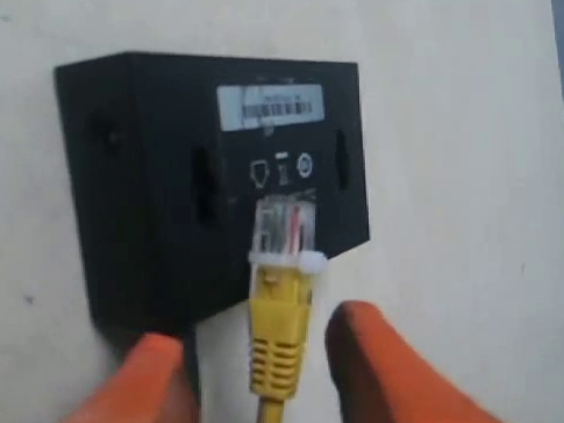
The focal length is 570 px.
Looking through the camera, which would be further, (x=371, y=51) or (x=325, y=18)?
(x=371, y=51)

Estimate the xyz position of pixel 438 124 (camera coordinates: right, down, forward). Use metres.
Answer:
(0.082, -0.045, 0.301)

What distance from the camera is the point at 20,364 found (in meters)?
0.109

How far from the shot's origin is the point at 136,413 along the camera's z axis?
0.080 m

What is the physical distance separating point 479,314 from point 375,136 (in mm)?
171

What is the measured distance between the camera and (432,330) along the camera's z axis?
29.6cm

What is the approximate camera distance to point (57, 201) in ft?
0.375

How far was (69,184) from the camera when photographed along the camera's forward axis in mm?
117

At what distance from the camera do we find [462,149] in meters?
0.331

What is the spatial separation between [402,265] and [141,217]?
178 mm

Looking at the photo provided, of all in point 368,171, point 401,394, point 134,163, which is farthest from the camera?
point 368,171

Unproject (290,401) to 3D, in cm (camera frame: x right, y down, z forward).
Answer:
(0.3, 6.0, 18.3)

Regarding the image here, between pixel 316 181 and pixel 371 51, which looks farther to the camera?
pixel 371 51

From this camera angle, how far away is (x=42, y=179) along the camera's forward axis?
112 millimetres

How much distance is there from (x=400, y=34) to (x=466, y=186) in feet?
0.375

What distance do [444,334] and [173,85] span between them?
244 mm

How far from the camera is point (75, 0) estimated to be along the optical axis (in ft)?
0.385

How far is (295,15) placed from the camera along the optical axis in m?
0.186

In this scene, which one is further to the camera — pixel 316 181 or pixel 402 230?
pixel 402 230

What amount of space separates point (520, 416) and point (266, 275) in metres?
0.388

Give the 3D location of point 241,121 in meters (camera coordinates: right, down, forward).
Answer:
(-0.009, -0.020, 0.126)

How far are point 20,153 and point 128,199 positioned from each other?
0.073ft

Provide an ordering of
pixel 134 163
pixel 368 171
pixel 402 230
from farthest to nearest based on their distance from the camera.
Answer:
pixel 402 230 > pixel 368 171 > pixel 134 163
